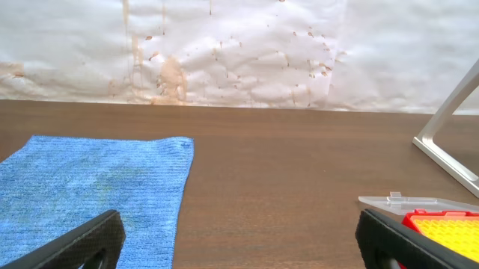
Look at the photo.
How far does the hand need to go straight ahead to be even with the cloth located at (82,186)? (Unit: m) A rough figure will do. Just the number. 0.19
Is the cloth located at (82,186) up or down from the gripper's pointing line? down
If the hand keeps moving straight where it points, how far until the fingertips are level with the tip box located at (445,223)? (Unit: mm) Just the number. 125
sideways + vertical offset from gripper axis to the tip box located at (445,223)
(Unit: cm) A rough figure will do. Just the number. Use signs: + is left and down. (-21, 12)
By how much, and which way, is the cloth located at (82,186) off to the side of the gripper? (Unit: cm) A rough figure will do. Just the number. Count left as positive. 23
